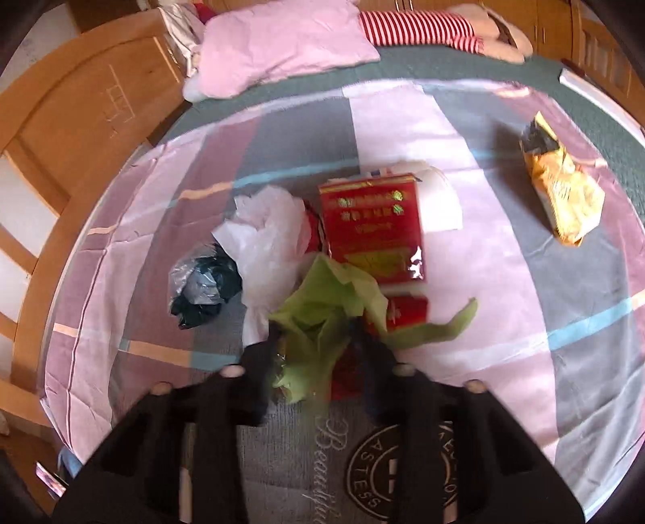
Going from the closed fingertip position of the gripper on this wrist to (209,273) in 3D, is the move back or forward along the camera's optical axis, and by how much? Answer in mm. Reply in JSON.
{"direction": "forward", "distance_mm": 41}

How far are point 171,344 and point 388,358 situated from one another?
198 mm

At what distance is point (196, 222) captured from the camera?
0.266 m

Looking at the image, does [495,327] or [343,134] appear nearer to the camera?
[495,327]

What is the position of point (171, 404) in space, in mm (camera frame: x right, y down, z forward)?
(-47, 45, 59)

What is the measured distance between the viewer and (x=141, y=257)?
10.42 inches

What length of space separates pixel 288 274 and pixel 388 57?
0.658 m

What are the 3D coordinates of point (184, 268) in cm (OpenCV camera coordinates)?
(-10.4, 0.5, 17.2)

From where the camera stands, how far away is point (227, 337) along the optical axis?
0.597 ft

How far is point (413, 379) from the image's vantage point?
7.2cm

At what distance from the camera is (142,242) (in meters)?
0.282

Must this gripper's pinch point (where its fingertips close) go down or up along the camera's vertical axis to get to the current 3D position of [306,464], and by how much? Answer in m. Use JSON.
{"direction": "down", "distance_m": 0.094}

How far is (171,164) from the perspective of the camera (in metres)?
0.388

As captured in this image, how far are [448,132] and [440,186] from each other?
15.8cm

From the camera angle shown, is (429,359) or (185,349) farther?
(185,349)

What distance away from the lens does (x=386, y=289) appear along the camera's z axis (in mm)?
128

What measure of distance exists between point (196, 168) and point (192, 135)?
0.593 ft

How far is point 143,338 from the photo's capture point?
0.657 feet

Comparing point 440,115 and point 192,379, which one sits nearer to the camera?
point 192,379

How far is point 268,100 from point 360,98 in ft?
0.669

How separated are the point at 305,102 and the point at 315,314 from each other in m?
0.398

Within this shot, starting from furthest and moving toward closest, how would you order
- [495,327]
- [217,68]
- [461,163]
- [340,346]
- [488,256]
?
[217,68] > [461,163] > [488,256] > [495,327] > [340,346]

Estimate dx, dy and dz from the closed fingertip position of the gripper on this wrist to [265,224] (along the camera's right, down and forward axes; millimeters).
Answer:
(-31, -57, 6)

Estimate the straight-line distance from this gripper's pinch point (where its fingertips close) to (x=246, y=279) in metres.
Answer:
0.053

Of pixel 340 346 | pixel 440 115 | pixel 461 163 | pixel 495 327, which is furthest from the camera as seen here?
pixel 440 115

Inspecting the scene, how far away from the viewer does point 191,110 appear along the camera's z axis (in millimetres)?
595

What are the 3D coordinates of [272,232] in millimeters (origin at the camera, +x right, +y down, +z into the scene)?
(-25, -16, 132)
